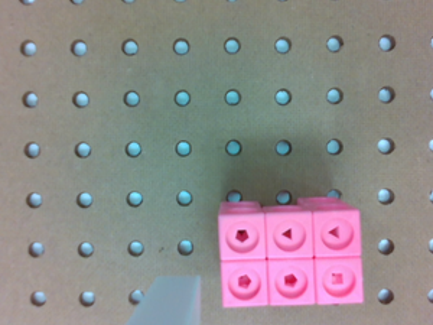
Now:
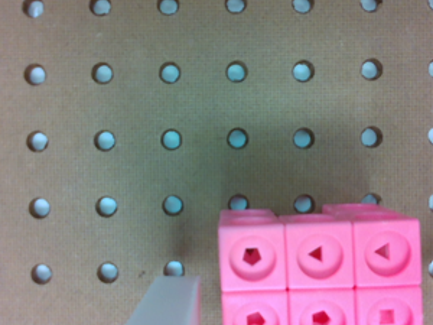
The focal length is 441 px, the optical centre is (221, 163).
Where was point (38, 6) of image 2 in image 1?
[81, 47]
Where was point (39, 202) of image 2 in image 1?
[84, 195]
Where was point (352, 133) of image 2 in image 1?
[320, 144]
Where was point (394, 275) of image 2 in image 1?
[342, 248]
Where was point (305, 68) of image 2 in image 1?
[284, 94]
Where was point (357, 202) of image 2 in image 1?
[323, 196]
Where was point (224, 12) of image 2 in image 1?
[223, 52]
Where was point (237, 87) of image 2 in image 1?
[233, 109]
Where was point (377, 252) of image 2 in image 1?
[330, 232]
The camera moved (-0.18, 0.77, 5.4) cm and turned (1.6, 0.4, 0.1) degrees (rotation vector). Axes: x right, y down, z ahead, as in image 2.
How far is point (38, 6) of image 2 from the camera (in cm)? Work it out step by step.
Same point in image 1: (81, 47)
Lens distortion: small
Without the rotation = (81, 47) rotated by (-1.6, -0.4, -0.1) degrees = (78, 60)
Disparity in y = 60 − 6 = 54 px
Pixels from centre = 60 − 163 = -103 px
Depth = (focal length × move down − pixels from centre × move ahead) ÷ disparity = (441 × 0.77 − (-103) × 5.4) ÷ 54 = (339.57 − (-556.2)) ÷ 54 = 895.77 ÷ 54 = 16.6 cm
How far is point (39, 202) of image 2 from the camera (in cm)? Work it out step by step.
Same point in image 1: (84, 195)
Lens distortion: small
Without the rotation = (84, 195) rotated by (-1.6, -0.4, -0.1) degrees = (80, 208)
Disparity in x = 80 − 39 = 41 px
Pixels from centre = 80 − 221 = -141 px
Depth = (focal length × move right − pixels from centre × move ahead) ÷ disparity = (441 × (-0.18) − (-141) × 5.4) ÷ 41 = (-79.38 − (-761.4)) ÷ 41 = 682.02 ÷ 41 = 16.6 cm
